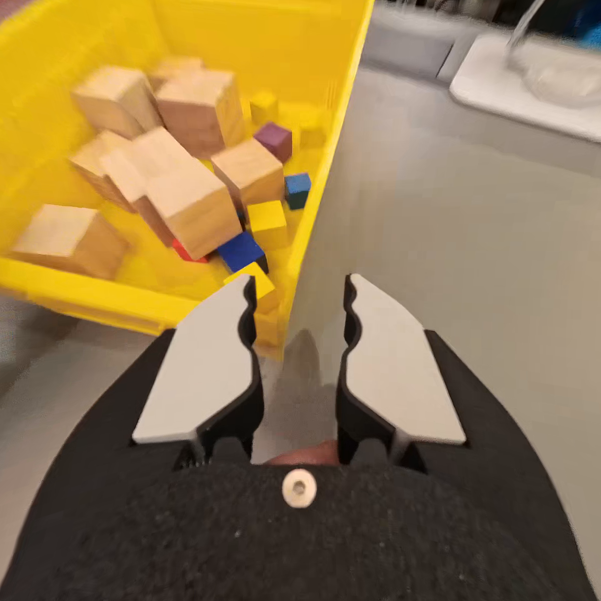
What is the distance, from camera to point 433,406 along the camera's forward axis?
2.67 inches

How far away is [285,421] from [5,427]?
6.52 inches

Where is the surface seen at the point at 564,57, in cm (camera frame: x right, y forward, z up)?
(32.0, 32.8, 29.3)

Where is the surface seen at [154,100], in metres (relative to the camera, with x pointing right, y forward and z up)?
(-0.118, 0.222, 0.161)

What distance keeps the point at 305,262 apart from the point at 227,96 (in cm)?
14.8

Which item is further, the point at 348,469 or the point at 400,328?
the point at 400,328

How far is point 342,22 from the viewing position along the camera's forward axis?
0.230 m

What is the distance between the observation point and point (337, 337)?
18.7 cm

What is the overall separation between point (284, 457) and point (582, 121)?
16.64 inches

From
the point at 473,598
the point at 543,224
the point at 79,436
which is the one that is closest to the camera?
the point at 473,598

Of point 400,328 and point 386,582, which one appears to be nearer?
point 386,582

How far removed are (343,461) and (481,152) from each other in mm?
302

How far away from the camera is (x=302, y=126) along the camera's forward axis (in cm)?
24.9

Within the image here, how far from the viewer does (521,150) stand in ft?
0.878

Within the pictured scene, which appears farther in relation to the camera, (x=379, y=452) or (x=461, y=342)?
(x=461, y=342)

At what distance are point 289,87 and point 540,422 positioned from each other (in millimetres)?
349

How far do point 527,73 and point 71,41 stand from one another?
446 mm

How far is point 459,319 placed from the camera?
0.192 m

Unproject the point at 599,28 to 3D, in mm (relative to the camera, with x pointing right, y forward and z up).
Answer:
(1359, 1228, 1233)

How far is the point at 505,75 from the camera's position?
0.317 metres

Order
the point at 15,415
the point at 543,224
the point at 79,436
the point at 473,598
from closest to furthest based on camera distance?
the point at 473,598
the point at 79,436
the point at 15,415
the point at 543,224

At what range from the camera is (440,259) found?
21.4 centimetres

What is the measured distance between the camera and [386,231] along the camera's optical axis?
8.90 inches
